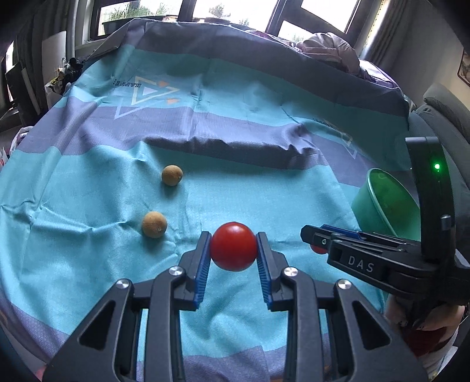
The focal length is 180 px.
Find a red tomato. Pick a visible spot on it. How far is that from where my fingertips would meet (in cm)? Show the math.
Where the fingertips would meet: at (235, 239), depth ≈ 13.1 cm
Red tomato: at (234, 248), depth ≈ 10.2 cm
Forward = object depth − fingertip depth = 10.2 − 13.1 = -2.9 cm
Right of the fingertips ≈ -0.1 cm
Down from the fingertips ≈ -0.2 cm
Straight-line distance = √(forward² + right² + down²) = √((-2.9)² + (-0.1)² + (-0.2)²) = 2.9 cm
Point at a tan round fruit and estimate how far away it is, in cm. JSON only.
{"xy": [154, 223], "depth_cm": 16.1}
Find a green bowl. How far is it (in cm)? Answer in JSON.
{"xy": [381, 198], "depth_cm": 29.5}
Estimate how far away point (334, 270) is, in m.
0.188
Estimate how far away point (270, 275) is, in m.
0.073
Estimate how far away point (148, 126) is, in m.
0.280
